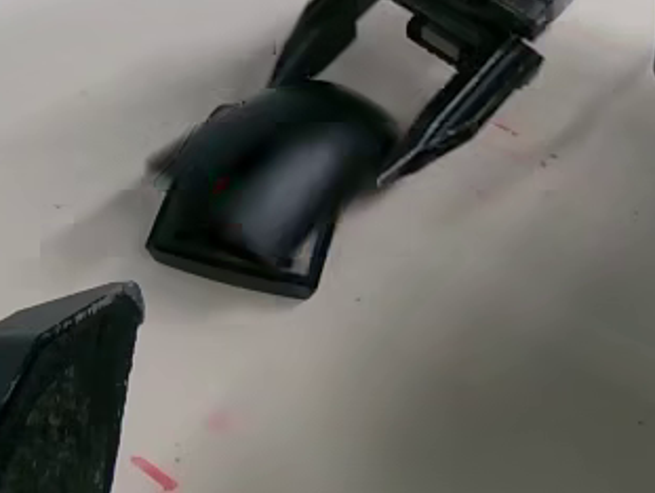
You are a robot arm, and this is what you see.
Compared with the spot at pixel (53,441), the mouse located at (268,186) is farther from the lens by 20.1 centimetres.
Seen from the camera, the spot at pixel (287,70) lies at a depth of 33.8 centimetres.
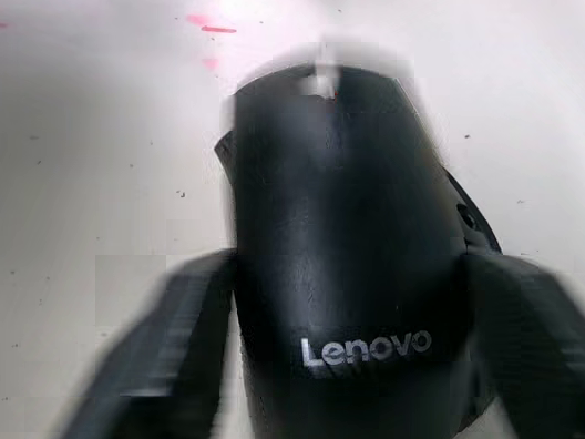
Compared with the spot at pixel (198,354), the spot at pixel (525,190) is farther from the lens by 10.6 centimetres.
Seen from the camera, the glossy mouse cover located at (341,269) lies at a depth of 8.5 centimetres.
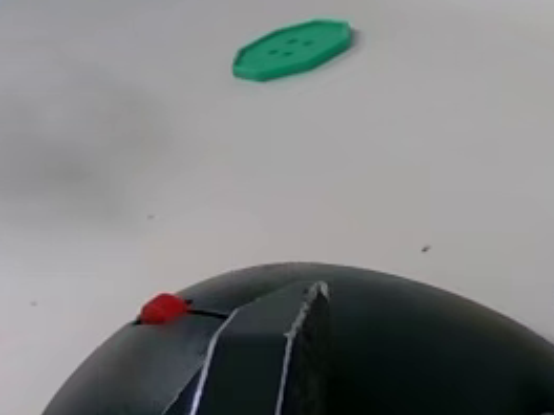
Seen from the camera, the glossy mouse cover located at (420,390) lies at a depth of 10.2 centimetres.
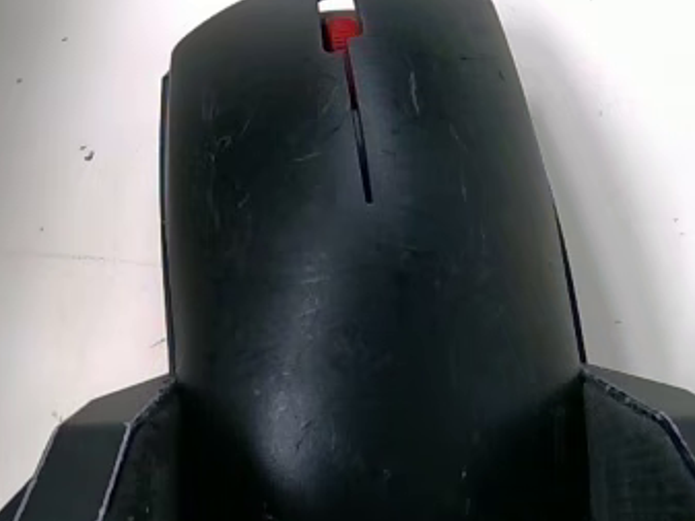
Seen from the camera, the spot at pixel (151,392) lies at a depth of 9.0 centimetres.
